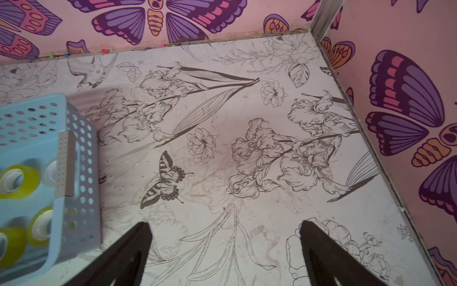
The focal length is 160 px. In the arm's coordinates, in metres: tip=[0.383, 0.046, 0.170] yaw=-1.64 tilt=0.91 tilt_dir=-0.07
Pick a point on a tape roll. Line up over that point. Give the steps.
Tape roll: pixel (38, 230)
Where the gripper would land: (225, 227)
Gap right in the image ≈ -0.263 m
Gap up in the image ≈ -0.006 m
Image right, in the arm's axes = (cos(yaw), sin(yaw)) = (cos(-1.64), sin(-1.64)) = (-0.069, -0.998)
Image up, in the arm's axes = (-sin(yaw), cos(yaw)) = (0.998, -0.069)
Move = gap right × image right + gap up × image up = -0.263 × (-0.069, -0.998) + (-0.006) × (0.998, -0.069) = (0.012, 0.263) m
Target = tip + move = (0.383, 0.046) + (0.012, 0.263) = (0.395, 0.309) m
Length of the move = √(0.012² + 0.263²) = 0.263 m
Lined up before moving (within 0.02 m)? 0.263 ≥ 0.02, so no
